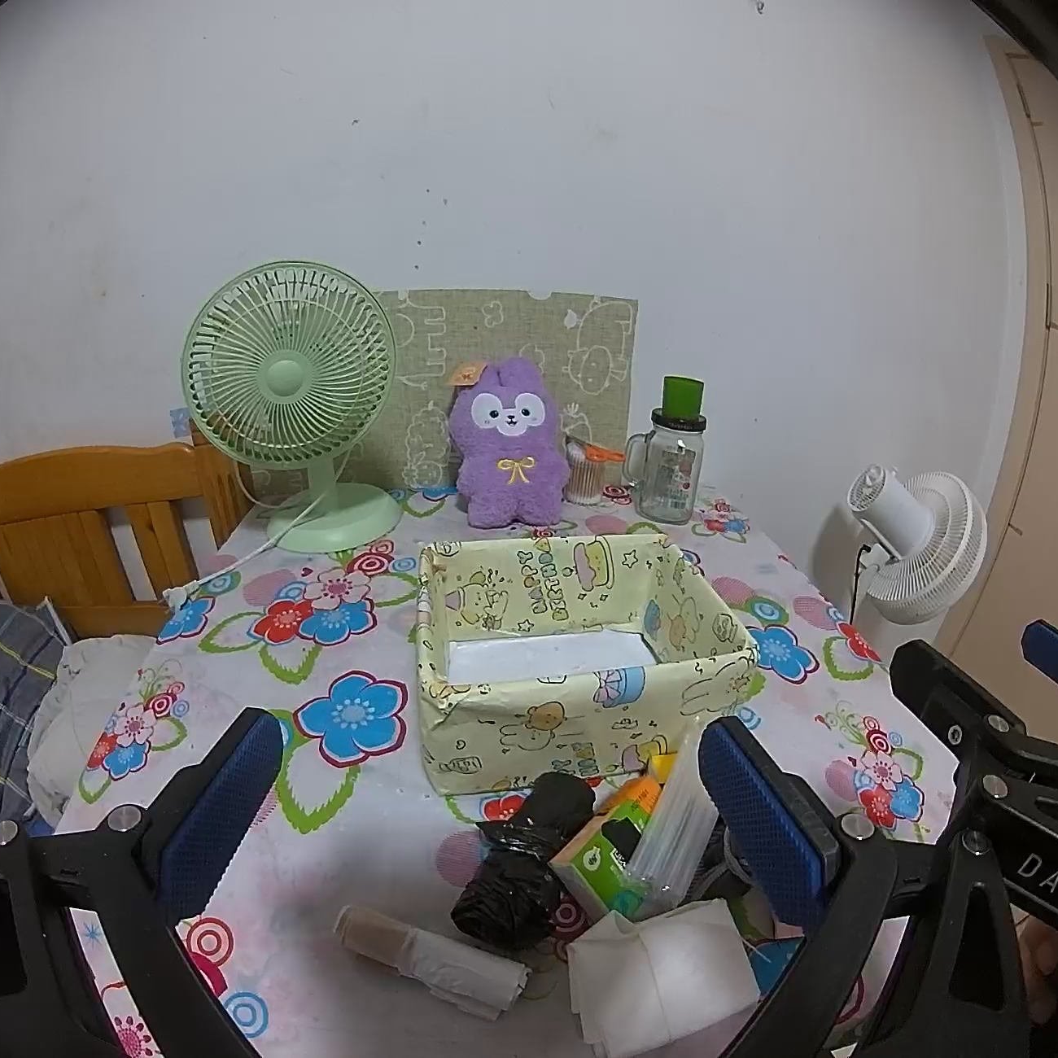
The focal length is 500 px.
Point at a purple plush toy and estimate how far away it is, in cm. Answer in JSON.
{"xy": [507, 417], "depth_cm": 58.9}
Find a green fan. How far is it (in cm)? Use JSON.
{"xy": [290, 354], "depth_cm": 40.1}
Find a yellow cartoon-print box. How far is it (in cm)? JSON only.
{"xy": [489, 736], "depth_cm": 26.0}
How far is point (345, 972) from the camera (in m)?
0.187
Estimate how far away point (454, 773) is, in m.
0.277
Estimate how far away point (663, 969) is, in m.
0.166
